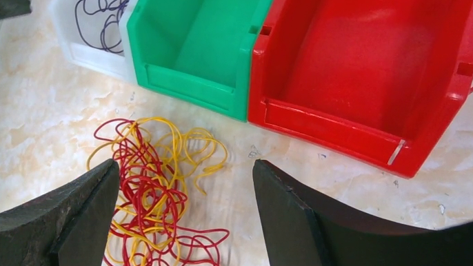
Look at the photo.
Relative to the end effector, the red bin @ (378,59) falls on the right.
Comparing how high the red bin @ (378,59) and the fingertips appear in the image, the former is higher.
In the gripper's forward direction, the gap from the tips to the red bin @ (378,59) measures 119 mm.
